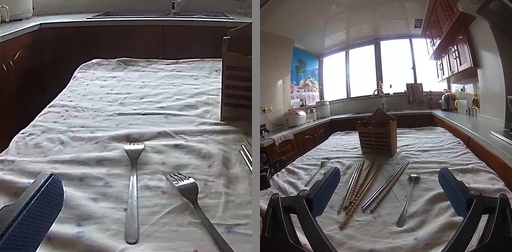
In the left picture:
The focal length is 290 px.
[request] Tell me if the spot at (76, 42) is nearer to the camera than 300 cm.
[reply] Yes.
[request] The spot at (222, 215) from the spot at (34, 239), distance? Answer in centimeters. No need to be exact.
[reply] Straight line: 23 cm.
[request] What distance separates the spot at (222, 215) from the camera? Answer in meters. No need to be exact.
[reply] I'd estimate 0.28 m.
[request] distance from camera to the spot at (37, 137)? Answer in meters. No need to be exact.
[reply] The spot at (37, 137) sits about 0.45 m away.
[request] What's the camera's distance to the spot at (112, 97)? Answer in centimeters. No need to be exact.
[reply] 58 cm or so.
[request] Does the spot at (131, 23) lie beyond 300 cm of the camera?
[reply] No.
